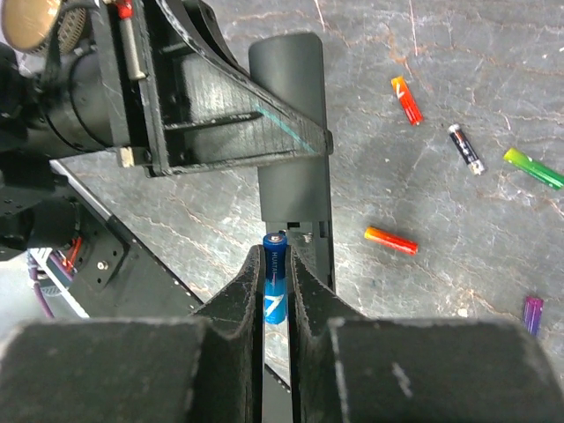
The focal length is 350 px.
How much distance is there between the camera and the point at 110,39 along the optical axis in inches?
6.47

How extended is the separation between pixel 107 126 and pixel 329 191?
13.0 centimetres

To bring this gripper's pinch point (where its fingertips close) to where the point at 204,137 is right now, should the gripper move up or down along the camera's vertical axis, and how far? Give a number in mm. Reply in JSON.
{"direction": "up", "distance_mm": 58}

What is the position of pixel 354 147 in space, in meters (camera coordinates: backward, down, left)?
(-0.305, -0.057, -0.066)

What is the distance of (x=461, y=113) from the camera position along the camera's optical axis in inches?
10.79

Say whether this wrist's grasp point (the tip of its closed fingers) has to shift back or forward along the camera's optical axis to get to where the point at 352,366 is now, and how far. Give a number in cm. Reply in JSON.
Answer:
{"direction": "back", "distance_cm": 11.2}

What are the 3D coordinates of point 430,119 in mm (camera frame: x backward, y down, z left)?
(-283, -76, -124)

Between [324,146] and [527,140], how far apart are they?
189 mm

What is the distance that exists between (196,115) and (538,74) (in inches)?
10.01

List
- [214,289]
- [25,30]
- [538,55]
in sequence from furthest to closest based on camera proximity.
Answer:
1. [25,30]
2. [214,289]
3. [538,55]

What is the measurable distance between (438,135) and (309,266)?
17.3 centimetres

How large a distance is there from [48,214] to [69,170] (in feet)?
0.291

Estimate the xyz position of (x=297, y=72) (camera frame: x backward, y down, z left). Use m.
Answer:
(-0.168, -0.068, -0.008)

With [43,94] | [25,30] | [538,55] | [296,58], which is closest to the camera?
[296,58]

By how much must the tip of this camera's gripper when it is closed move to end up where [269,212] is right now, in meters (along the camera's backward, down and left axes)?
(-0.038, -0.018, 0.004)

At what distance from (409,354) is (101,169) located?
45.9 cm

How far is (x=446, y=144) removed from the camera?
10.91 inches

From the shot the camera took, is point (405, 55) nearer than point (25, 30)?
Yes

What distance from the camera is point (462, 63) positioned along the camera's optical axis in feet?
0.905

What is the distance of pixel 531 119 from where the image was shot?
0.256m

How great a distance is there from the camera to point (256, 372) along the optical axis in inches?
3.12

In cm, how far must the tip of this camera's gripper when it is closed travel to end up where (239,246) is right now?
19.9

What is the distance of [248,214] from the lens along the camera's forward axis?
34.2 centimetres

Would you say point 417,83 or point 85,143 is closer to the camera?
point 85,143

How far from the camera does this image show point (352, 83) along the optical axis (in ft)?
1.014

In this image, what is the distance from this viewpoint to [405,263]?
28.4 cm
